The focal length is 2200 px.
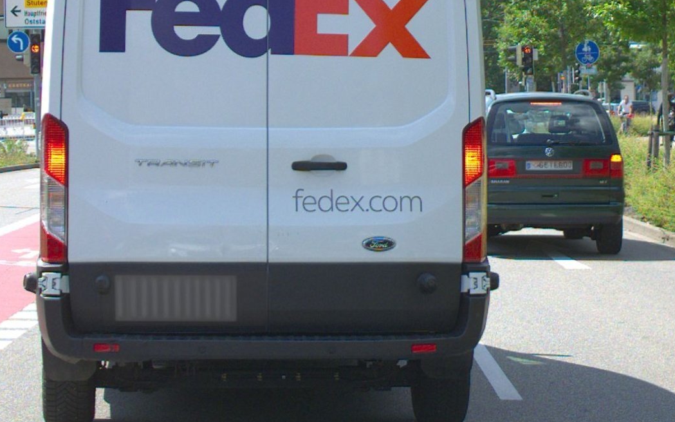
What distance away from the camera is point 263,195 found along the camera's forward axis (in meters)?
9.23

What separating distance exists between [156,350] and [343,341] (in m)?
0.78

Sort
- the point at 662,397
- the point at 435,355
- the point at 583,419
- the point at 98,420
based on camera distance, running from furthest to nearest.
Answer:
the point at 662,397, the point at 583,419, the point at 98,420, the point at 435,355

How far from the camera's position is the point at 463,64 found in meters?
9.33

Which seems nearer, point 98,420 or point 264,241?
point 264,241

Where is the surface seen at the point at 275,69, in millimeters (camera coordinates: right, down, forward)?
(-258, -588, 9208)

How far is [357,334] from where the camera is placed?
9.22 m

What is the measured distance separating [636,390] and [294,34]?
3.81 metres

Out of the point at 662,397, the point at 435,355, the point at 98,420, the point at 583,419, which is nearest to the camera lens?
the point at 435,355

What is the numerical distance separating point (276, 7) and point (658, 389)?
398 centimetres

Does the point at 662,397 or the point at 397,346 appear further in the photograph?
the point at 662,397

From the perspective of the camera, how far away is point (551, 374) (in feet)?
42.0

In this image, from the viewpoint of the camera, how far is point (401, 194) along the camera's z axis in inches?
364

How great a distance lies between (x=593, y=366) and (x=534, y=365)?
372mm

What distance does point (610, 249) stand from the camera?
24.4 metres

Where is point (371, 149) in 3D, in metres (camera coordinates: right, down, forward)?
(0.14, -0.25, 9.24)

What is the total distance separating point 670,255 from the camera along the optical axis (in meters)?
23.3

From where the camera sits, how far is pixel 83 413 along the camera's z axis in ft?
32.2

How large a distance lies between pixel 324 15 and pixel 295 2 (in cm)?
13

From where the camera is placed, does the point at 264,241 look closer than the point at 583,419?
Yes

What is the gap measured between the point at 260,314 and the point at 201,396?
1.08m

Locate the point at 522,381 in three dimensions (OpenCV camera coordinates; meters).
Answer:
(1.04, 0.95, 12.47)

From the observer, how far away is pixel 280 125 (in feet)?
30.2
